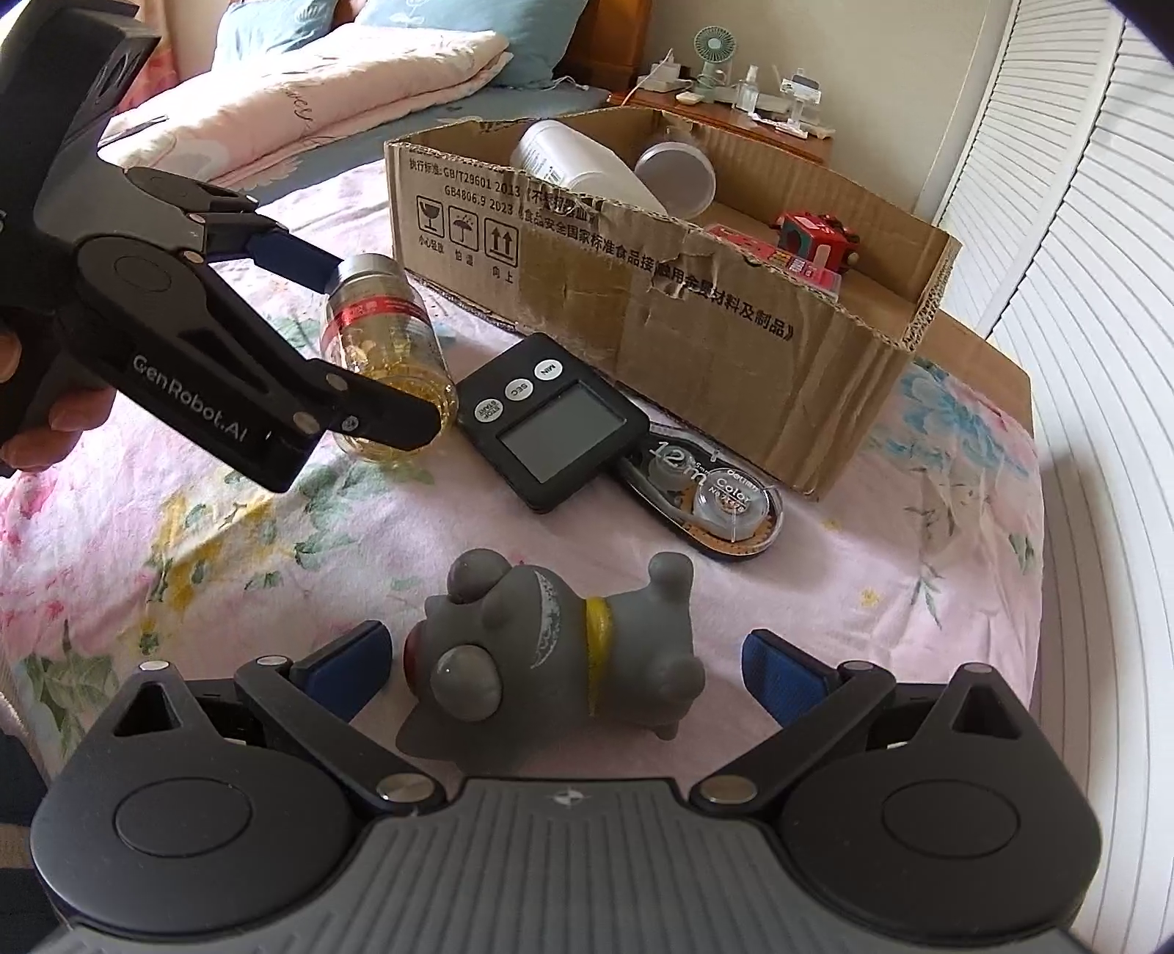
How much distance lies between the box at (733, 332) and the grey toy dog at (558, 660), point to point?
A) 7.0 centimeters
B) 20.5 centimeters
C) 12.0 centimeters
C
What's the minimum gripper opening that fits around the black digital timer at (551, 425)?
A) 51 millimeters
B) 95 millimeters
A
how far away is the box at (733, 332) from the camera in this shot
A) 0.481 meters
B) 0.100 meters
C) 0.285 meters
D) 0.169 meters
D
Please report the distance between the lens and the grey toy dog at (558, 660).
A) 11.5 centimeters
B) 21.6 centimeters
A
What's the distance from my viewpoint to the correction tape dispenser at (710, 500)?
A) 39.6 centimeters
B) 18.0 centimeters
B
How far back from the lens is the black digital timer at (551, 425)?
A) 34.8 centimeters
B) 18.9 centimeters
B
